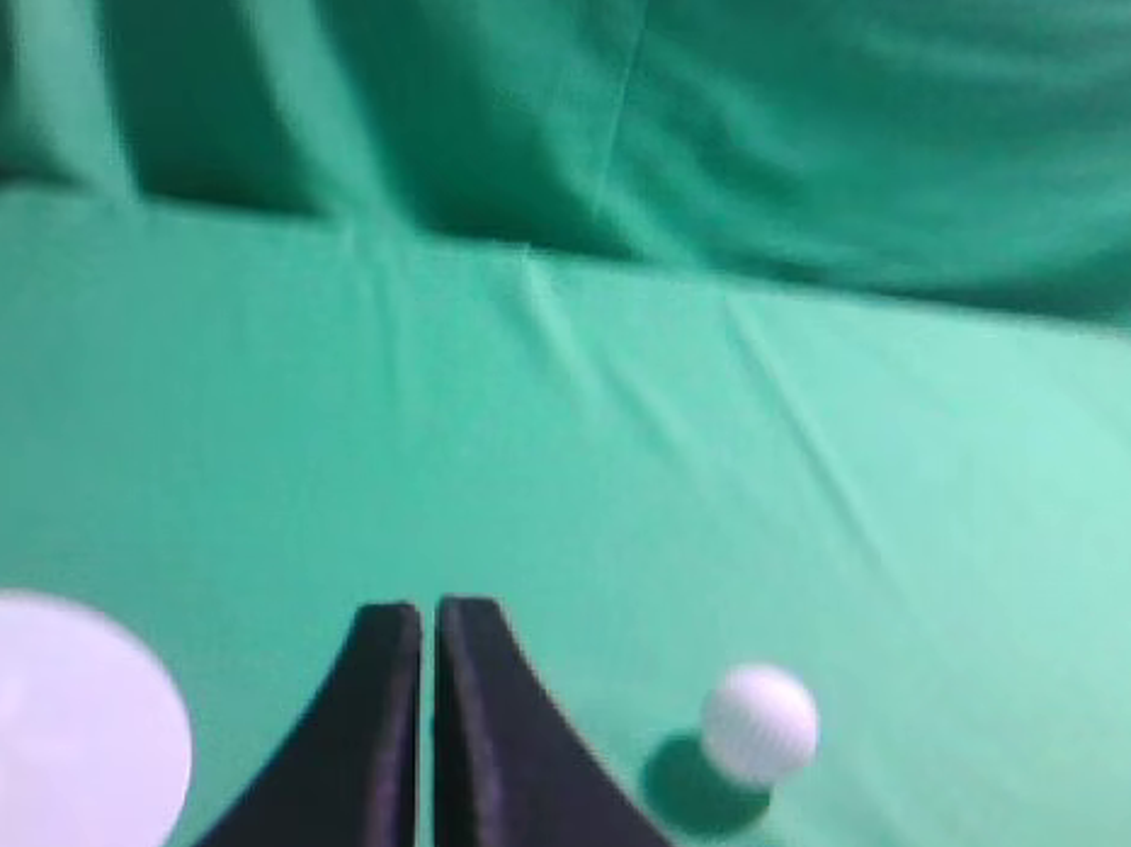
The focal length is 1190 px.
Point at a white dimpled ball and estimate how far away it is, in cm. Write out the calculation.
Position in the image: (758, 719)
Endpoints: (760, 666), (760, 787)
Apparent size = 787 − 666 = 121 px
Physical size ≈ 4.0 cm
Distance = focal length × physical size / apparent size = 1190 × 4.0 / 121 = 39.3 cm
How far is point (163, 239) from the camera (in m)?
0.68
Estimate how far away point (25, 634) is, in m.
0.41
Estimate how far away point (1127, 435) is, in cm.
71.0
